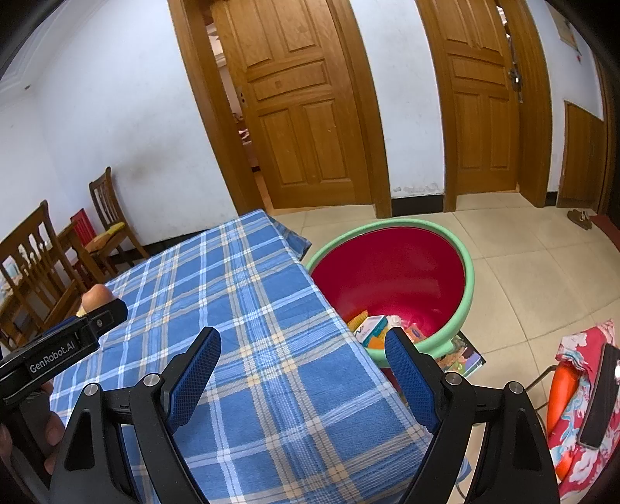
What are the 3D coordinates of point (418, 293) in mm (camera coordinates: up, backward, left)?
(-56, -440, -228)

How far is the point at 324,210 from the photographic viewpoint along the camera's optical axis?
168.9cm

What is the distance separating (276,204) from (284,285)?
163.3 cm

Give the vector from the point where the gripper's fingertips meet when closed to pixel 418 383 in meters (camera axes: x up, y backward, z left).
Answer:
(-0.007, 0.056, -0.041)

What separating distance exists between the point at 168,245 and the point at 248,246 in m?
1.743

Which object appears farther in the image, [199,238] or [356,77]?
[356,77]

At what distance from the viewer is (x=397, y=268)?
43.0 cm

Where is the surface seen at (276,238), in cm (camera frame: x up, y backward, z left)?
(4.7, -41.2, 4.8)

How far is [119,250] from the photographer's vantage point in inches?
67.62

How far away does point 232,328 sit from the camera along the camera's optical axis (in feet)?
0.886

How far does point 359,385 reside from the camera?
182mm

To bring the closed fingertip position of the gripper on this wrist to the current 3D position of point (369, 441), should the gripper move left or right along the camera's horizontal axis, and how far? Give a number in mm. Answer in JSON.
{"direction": "right", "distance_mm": 48}

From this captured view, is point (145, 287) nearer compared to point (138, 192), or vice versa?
point (145, 287)

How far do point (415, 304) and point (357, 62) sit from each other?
117.3cm

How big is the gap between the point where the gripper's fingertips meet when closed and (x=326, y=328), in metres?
0.117

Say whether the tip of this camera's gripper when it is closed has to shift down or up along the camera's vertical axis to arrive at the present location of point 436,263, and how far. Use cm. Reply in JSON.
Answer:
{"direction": "up", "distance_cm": 4.0}

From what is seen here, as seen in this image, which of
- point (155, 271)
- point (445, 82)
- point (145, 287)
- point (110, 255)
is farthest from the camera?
point (110, 255)

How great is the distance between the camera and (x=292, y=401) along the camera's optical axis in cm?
18.4

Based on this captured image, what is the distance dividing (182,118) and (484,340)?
6.197ft

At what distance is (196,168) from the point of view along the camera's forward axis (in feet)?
4.425

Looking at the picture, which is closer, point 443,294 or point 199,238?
point 443,294

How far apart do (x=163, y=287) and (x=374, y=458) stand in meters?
0.412

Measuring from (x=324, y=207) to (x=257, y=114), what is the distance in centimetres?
84.6

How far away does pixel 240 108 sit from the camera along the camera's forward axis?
1.455m

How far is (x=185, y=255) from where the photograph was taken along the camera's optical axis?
453 mm

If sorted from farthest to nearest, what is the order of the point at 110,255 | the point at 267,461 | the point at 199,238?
the point at 110,255 > the point at 199,238 > the point at 267,461

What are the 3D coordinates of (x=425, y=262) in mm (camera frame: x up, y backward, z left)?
(5, -376, -208)
